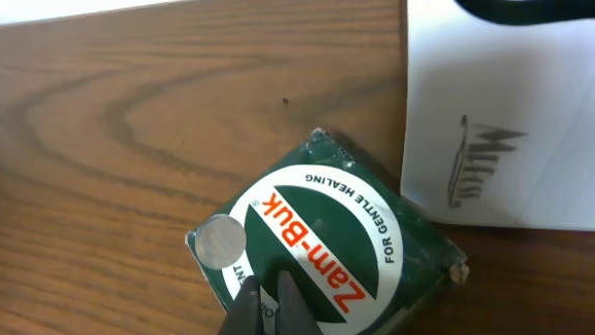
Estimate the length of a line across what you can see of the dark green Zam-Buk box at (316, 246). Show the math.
Real span ≈ 5.7 cm
Edge pixels: (260, 178), (387, 334)
Span in the image = √((387 − 260)² + (334 − 178)²) = 201 px
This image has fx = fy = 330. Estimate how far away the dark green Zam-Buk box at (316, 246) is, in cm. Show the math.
Depth = focal length × real span / span in the image = 330 × 5.7 / 201 = 9.4 cm
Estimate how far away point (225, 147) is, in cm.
15.7
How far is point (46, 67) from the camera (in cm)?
23.5
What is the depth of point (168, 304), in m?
0.129
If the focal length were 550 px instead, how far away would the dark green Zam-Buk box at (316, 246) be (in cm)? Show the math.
Depth = focal length × real span / span in the image = 550 × 5.7 / 201 = 15.6 cm
